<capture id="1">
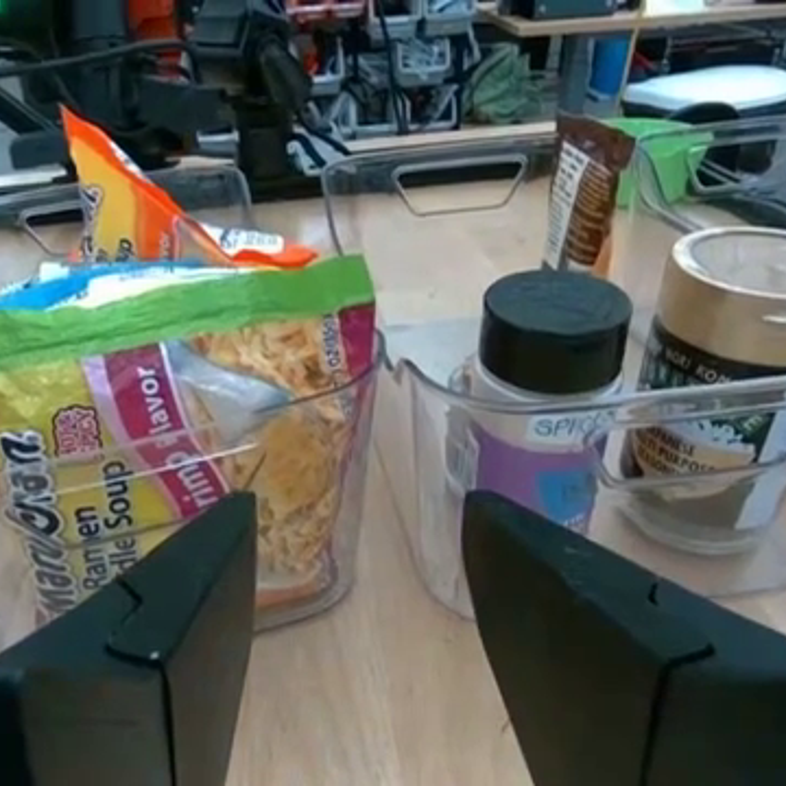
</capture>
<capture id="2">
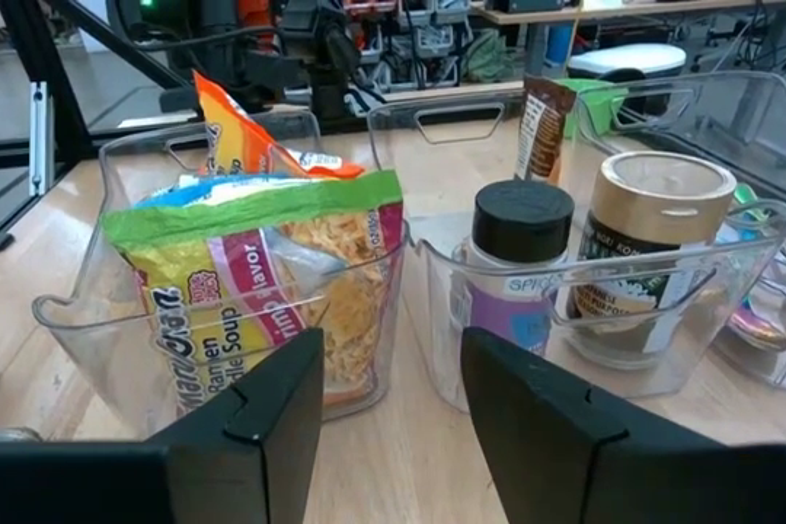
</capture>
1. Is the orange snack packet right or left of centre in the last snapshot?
Left
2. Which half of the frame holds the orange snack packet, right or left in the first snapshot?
Left
